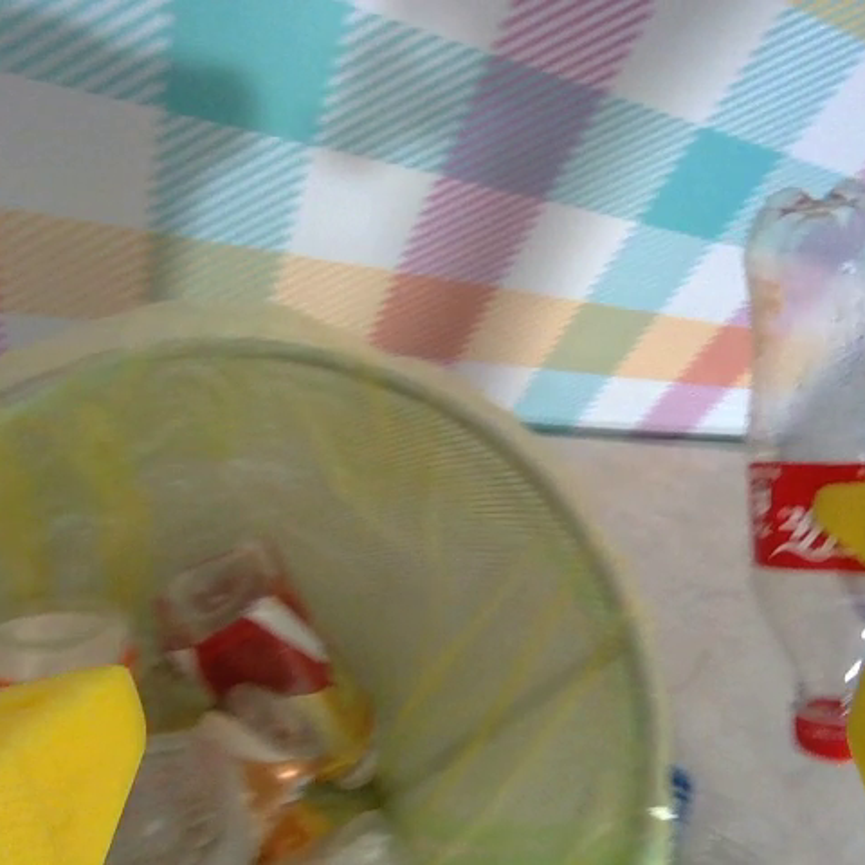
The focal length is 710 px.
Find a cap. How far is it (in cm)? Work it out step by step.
Pixel: (820, 719)
Edge pixels: (818, 698), (824, 757)
Apparent span = √((824 − 818)² + (757 − 698)²) = 59 px
True span ≈ 2.4 cm
Depth = focal length × true span / apparent span = 710 × 2.4 / 59 = 28.9 cm
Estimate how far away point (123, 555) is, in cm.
34.4
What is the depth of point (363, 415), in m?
0.32
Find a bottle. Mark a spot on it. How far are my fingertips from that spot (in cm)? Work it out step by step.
Where the fingertips would meet: at (495, 702), depth ≈ 9.3 cm
Bottle: at (820, 256), depth ≈ 29.3 cm
Forward = object depth − fingertip depth = 29.3 − 9.3 = 20.0 cm
Right of the fingertips ≈ 13.7 cm
Down from the fingertips ≈ -10.9 cm
Straight-line distance = √(forward² + right² + down²) = √(20.0² + 13.7² + (-10.9)²) = 26.6 cm
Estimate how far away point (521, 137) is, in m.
0.48
